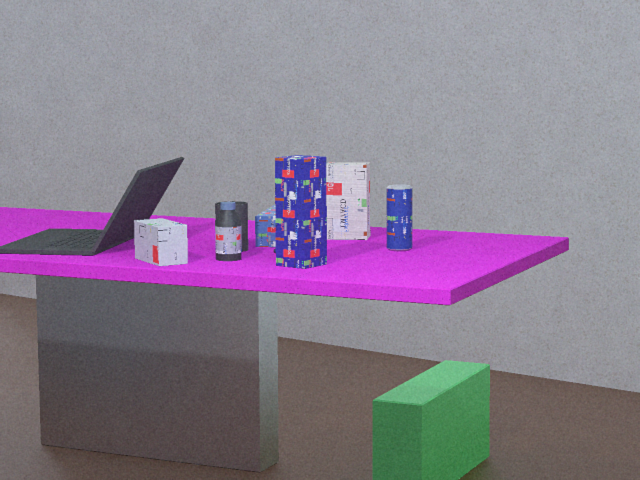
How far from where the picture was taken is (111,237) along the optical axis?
3.37 metres

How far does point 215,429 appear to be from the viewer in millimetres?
5073

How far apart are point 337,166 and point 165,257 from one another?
1.678 feet

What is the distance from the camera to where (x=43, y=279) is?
5278mm

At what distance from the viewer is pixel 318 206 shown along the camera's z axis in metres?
3.14

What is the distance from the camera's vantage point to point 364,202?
3502mm

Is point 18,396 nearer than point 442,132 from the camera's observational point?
Yes

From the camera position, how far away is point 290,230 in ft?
10.27

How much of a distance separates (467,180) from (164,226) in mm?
3399

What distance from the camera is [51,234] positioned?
3548 millimetres

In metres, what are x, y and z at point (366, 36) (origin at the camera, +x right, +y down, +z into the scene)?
(0.191, -0.836, 6.670)

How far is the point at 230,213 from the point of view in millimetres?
3220

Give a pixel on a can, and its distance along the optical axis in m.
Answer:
[399, 217], 3.329 m

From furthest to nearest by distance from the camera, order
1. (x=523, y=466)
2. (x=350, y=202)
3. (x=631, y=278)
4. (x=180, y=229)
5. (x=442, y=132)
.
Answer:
(x=442, y=132), (x=631, y=278), (x=523, y=466), (x=350, y=202), (x=180, y=229)

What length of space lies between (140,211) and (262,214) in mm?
265

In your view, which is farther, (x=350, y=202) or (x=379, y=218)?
(x=379, y=218)

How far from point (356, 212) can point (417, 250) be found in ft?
0.69

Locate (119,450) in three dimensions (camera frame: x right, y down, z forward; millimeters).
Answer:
(-647, 679, 5237)
